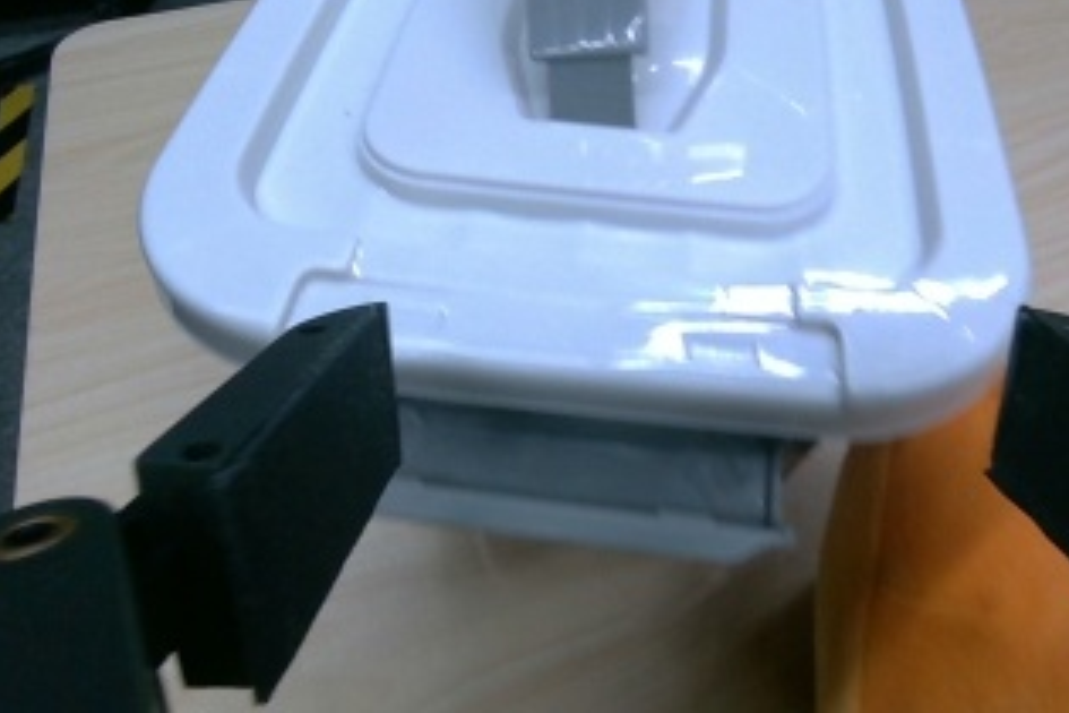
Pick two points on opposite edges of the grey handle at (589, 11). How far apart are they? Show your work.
Real span ≈ 2.5 cm
Edges: (527, 11), (646, 11)
Apparent span = 646 − 527 = 119 px
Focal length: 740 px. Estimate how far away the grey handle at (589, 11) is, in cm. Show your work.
Depth = focal length × real span / apparent span = 740 × 2.5 / 119 = 15.5 cm
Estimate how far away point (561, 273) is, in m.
0.14
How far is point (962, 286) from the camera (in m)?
0.13
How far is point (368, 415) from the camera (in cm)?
8.7
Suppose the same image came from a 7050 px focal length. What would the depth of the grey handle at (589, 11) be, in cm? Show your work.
Depth = focal length × real span / apparent span = 7050 × 2.5 / 119 = 148.1 cm
